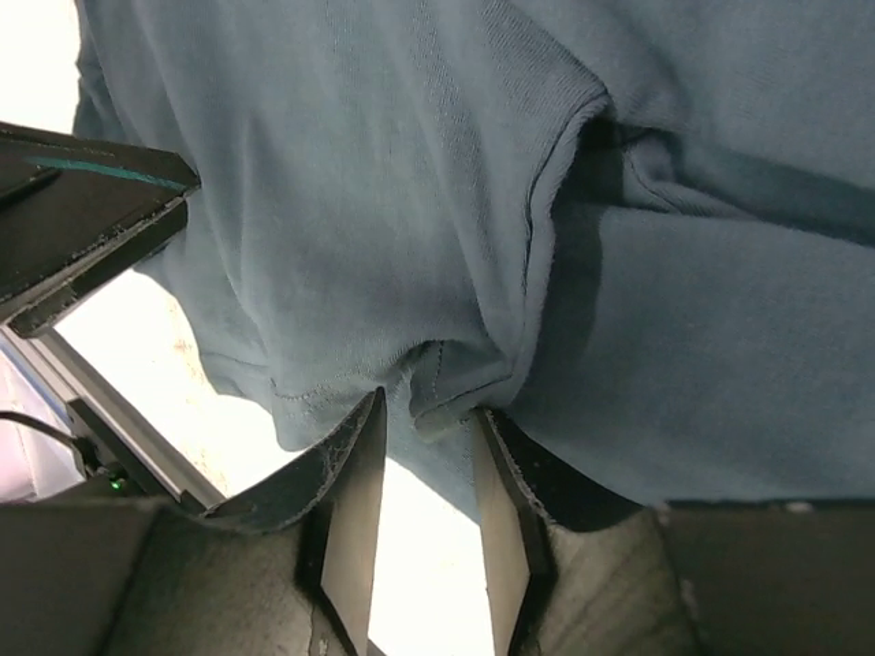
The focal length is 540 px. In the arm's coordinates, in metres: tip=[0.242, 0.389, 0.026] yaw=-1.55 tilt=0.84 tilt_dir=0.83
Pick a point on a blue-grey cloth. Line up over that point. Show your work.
Blue-grey cloth: at (584, 217)
Going straight down, the gripper lands at: (428, 403)
Offset right in the image: about 0.037 m
Offset up in the image: about 0.053 m
Image right, in the arm's axes = (cos(yaw), sin(yaw)) = (cos(-1.55), sin(-1.55)) = (0.021, -1.000)
Image up, in the arm's axes = (-sin(yaw), cos(yaw)) = (1.000, 0.021)
Move = offset right * image right + offset up * image up = 0.037 * (0.021, -1.000) + 0.053 * (1.000, 0.021) = (0.054, -0.036) m
New position = tip + move = (0.242, 0.389) + (0.054, -0.036) = (0.296, 0.353) m
Length of the move = sqrt(0.054^2 + (-0.036)^2) = 0.065 m
Lined up before the move (within 0.02 m)? 0.065 >= 0.02, so no
